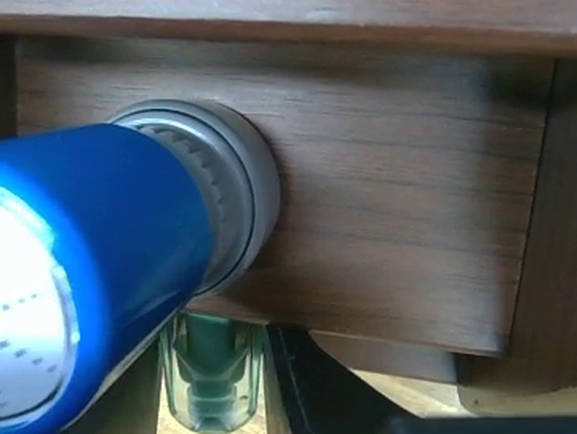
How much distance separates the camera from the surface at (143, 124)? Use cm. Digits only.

9.0

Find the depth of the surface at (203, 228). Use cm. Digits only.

7.3

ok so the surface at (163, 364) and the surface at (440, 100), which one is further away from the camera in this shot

surface at (163, 364)

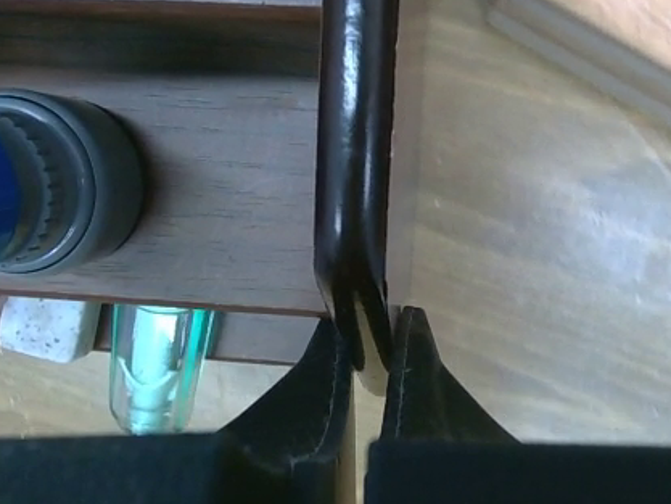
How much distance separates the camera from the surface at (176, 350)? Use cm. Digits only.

16.1

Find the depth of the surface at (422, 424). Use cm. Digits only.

8.1

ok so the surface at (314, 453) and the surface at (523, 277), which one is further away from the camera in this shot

surface at (523, 277)

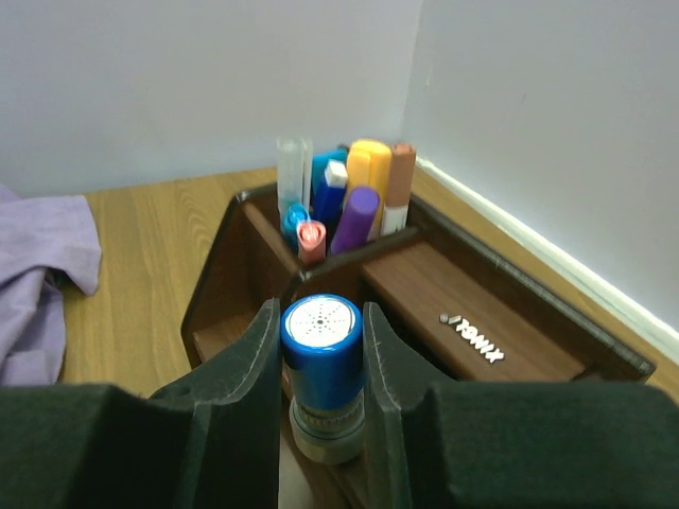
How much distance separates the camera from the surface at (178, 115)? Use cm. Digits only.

52.6

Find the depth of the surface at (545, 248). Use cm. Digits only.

46.7

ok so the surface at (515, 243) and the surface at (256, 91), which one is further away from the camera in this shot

surface at (256, 91)

